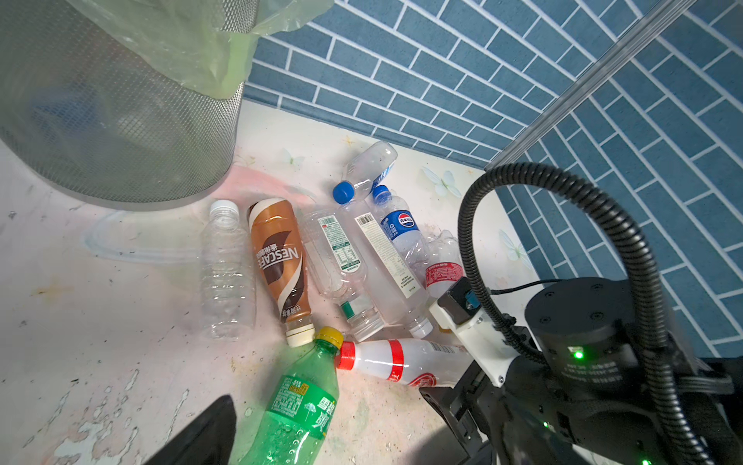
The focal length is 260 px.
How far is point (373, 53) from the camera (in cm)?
47.4
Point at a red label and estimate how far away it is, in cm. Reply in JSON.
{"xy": [398, 357], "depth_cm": 29.7}
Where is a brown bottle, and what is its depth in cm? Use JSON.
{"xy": [272, 220], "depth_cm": 30.4}
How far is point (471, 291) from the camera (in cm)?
26.0
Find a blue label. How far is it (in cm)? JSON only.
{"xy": [398, 221], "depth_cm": 41.5}
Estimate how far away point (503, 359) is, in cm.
25.1
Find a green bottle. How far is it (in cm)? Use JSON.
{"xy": [292, 430], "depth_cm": 22.4}
